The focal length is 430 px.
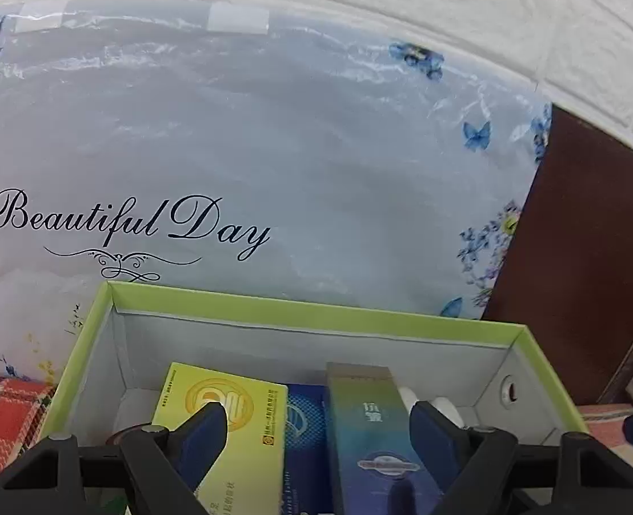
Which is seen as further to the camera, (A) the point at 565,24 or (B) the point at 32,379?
(B) the point at 32,379

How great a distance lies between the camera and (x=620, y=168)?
24.3 cm

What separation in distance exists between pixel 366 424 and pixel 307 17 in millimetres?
211

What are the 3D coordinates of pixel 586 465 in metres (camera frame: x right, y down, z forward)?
(0.062, 0.045, 0.073)

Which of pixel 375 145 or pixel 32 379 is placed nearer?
pixel 375 145

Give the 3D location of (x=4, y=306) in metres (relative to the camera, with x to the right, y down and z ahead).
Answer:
(-0.211, 0.026, 0.230)

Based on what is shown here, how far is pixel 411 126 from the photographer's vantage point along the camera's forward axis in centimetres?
21.6

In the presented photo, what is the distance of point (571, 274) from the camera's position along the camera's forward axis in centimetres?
27.8

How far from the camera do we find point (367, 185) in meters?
0.228

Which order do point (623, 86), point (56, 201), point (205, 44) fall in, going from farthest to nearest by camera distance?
point (623, 86) > point (56, 201) > point (205, 44)

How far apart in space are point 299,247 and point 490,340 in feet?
0.485

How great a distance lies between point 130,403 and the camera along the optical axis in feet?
0.836

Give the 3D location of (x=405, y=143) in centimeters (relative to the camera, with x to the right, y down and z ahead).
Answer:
(4.8, -6.2, 22.0)

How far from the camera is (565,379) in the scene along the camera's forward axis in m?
0.334

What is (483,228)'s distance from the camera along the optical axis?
0.251m

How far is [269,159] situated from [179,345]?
4.91 inches

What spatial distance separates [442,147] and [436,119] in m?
0.016

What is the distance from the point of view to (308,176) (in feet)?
0.728

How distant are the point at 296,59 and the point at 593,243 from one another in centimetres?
24.3

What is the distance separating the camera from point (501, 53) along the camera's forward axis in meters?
0.223

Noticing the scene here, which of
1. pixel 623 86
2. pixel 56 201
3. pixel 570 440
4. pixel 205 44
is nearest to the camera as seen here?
pixel 570 440

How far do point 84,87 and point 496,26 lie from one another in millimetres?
233

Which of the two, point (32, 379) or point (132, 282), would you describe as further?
point (32, 379)
